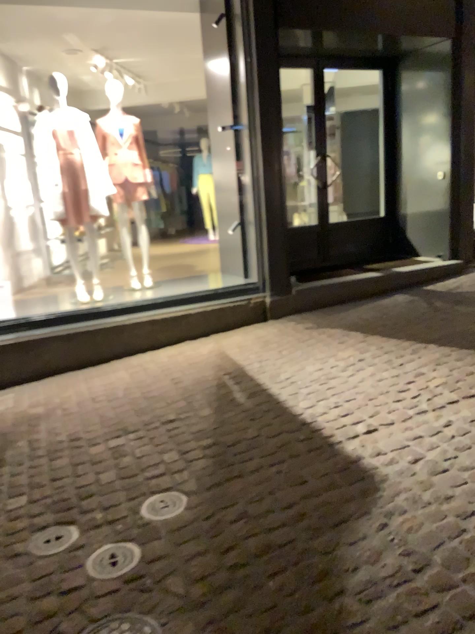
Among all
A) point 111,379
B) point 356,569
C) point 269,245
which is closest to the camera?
point 356,569

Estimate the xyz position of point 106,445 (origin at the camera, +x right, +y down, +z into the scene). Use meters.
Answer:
(-0.72, 0.75, 2.93)

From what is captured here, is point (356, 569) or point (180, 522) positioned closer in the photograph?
point (356, 569)

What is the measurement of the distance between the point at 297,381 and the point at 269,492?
1218 mm

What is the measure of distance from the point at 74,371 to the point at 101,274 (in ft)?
3.27

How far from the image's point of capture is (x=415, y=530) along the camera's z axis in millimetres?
1950

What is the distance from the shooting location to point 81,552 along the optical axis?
2.09 meters

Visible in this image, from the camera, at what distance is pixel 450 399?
2.92 meters

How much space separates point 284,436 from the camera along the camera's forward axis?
2795mm

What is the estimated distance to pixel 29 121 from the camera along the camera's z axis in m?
4.31

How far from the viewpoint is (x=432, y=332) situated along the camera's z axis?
3.96 m

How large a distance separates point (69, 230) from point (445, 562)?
147 inches

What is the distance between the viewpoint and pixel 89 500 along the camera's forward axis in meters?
2.44

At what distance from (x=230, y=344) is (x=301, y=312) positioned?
95cm

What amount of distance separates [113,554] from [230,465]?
72 cm

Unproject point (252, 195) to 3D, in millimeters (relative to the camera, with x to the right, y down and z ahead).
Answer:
(142, -1019, 4746)

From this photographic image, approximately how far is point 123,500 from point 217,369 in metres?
1.56

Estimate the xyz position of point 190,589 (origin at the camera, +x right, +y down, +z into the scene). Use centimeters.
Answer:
(-16, 96, 183)

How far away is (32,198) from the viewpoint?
4270mm

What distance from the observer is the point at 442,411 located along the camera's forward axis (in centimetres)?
280

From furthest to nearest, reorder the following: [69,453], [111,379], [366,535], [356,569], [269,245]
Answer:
[269,245] > [111,379] > [69,453] > [366,535] > [356,569]

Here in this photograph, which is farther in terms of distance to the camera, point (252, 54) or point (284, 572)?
point (252, 54)
